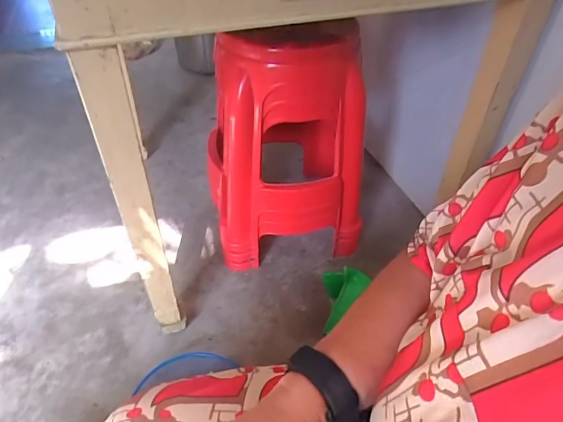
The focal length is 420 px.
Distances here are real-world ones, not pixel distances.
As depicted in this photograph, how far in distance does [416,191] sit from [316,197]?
0.745 m

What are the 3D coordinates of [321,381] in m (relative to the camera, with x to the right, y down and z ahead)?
(0.027, 0.116, 0.286)

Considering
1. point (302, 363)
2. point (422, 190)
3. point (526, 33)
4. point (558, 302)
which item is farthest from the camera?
point (422, 190)

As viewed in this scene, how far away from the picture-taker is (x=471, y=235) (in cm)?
28.2

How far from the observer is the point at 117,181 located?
0.656 meters

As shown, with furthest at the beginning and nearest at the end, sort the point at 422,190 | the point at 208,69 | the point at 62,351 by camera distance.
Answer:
the point at 208,69 → the point at 422,190 → the point at 62,351

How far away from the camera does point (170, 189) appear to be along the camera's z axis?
1.476m

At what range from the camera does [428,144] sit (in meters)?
1.482

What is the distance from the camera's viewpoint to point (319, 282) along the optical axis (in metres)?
1.127

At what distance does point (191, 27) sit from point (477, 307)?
506 millimetres

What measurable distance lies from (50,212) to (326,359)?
4.208 feet

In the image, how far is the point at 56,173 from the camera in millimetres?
1473

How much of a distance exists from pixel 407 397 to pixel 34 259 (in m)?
1.212

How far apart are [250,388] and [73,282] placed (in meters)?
0.893

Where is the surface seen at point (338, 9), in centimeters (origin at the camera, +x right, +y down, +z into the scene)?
(8.7, -30.5, 63.8)

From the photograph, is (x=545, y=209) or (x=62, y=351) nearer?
(x=545, y=209)

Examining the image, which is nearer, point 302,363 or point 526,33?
point 302,363

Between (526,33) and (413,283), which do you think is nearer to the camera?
(413,283)

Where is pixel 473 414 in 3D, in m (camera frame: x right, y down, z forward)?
(0.088, 0.093, 0.194)

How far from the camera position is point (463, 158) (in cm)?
97.4

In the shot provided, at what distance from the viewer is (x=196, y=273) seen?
1136 mm

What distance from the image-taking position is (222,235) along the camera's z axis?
44.28 inches

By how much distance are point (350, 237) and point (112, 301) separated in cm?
64.4
